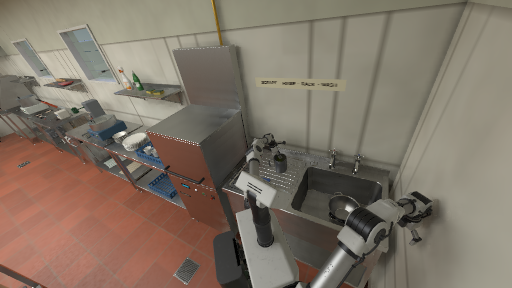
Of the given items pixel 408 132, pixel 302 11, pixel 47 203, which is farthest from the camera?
pixel 47 203

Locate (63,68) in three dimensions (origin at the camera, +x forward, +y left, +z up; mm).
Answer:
(3276, 3320, 1302)

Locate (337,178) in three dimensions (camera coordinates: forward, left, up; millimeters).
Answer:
(1624, -697, -295)

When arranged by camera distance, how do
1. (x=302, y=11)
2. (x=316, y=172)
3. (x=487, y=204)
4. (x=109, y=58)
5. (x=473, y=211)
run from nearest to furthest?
(x=487, y=204), (x=473, y=211), (x=302, y=11), (x=316, y=172), (x=109, y=58)

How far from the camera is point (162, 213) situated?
102.40 inches

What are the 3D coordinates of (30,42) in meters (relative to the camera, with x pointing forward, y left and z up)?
(3.327, 3.949, 1.778)

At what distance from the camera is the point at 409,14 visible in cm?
95.7

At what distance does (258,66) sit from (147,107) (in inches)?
76.11

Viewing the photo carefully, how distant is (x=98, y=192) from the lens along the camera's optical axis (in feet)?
10.232

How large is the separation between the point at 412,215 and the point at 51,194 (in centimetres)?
481.8

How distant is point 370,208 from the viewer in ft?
2.073

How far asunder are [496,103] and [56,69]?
5326mm

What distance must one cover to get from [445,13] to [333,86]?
595mm

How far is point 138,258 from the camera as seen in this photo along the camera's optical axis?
2134 mm

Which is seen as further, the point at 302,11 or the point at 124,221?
the point at 124,221

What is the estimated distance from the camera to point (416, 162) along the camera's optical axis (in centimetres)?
108.0

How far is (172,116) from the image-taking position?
179.4 cm

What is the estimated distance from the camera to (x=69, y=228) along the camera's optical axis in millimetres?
2599

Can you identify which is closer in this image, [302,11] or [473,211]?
[473,211]

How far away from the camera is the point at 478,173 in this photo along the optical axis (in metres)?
0.541

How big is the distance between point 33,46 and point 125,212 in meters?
3.471

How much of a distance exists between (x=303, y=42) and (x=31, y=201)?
4.750 meters

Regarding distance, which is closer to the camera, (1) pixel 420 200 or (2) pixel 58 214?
(1) pixel 420 200
